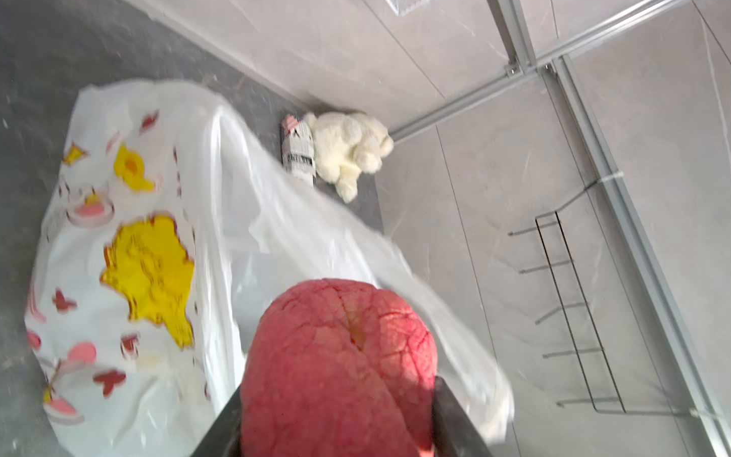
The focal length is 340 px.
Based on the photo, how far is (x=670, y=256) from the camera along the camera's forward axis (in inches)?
24.79

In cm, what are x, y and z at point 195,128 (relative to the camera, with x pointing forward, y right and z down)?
(21.2, -11.2, -6.1)

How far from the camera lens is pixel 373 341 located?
0.08 metres

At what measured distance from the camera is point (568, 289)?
70.8cm

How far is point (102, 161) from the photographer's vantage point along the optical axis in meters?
0.23

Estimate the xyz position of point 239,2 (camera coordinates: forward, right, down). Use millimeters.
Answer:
(488, -193, -322)

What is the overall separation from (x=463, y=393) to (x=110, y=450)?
290mm

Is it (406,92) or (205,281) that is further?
(406,92)

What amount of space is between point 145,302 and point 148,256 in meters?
0.03

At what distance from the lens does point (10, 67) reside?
30.0 centimetres

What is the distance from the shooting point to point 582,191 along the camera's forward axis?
2.337 ft

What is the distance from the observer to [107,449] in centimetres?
27.2

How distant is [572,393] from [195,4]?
90.4 centimetres

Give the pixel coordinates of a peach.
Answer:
(340,350)

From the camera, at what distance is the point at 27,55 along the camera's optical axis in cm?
31.4

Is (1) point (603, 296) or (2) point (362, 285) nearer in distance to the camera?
(2) point (362, 285)

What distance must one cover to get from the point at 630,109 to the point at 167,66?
82.4 cm

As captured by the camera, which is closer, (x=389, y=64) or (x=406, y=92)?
(x=389, y=64)
